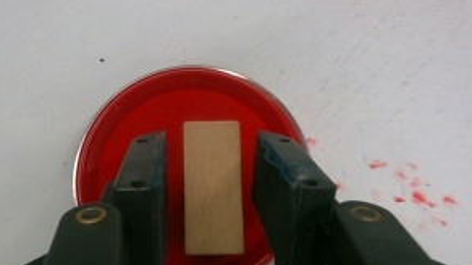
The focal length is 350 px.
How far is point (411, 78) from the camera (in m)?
0.133
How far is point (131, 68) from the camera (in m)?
0.140
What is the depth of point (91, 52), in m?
0.142
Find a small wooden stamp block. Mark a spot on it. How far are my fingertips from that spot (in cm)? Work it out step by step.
Where the fingertips would meet: at (208, 169), depth ≈ 10.8 cm
Small wooden stamp block: at (212, 188), depth ≈ 9.8 cm
Ahead = object depth − fingertip depth = 9.8 − 10.8 = -1.0 cm
Right of the fingertips ≈ 0.1 cm
Down from the fingertips ≈ 0.6 cm
Straight-line distance = √(ahead² + right² + down²) = √((-1.0)² + 0.1² + 0.6²) = 1.2 cm
